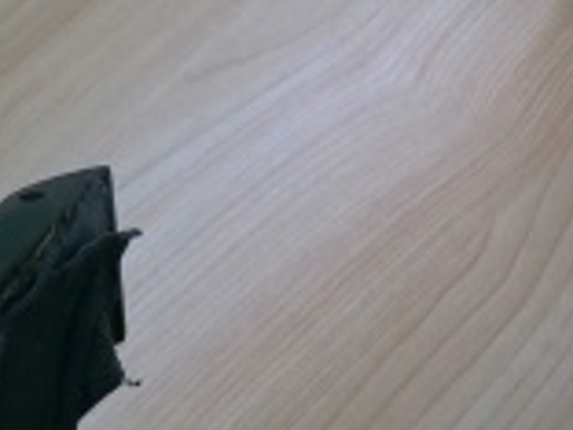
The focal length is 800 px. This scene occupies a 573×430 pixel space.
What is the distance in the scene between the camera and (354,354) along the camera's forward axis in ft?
0.727

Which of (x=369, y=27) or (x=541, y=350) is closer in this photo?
(x=541, y=350)

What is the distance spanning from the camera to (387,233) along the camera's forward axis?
0.232m

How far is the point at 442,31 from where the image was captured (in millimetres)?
252

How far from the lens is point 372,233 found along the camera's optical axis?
232 mm

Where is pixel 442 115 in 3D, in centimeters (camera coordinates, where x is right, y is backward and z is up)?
(4.9, -24.4, 3.1)

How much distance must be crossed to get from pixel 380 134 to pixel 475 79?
37mm

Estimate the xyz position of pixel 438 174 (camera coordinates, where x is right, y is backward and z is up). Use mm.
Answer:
(47, -239, 12)

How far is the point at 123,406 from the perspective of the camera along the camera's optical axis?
213 millimetres

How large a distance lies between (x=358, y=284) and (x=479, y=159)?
55 millimetres

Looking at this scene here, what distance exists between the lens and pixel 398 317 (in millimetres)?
225

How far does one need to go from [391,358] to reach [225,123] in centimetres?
8.3

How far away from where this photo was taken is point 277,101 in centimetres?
24.1

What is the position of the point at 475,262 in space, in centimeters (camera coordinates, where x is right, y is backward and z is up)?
(5.6, -23.2, -1.4)

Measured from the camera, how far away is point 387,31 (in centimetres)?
25.1

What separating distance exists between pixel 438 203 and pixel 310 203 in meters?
0.039

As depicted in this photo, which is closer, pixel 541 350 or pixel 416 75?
pixel 541 350

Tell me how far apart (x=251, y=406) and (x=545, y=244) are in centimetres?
9.9

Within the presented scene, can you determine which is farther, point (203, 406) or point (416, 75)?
point (416, 75)

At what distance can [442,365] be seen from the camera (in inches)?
8.76

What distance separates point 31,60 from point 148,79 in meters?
0.034
